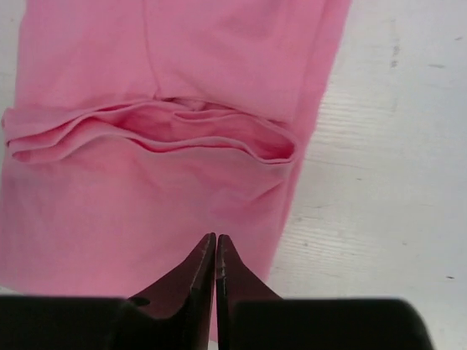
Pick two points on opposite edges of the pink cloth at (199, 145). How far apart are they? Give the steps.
Physical span ~ 21.1 cm
Opposite edges: (6, 142), (305, 148)
Apparent span = sqrt((305 - 6)**2 + (148 - 142)**2) = 299 px
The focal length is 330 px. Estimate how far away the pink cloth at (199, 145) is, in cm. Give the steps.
Distance from the camera = focal length * physical span / apparent span = 330 * 21.1 / 299 = 23.3 cm
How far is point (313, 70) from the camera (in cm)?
24.5
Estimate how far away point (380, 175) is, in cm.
26.1
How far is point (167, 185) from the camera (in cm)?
26.9
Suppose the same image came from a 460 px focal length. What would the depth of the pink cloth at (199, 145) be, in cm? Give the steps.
Distance from the camera = focal length * physical span / apparent span = 460 * 21.1 / 299 = 32.5 cm
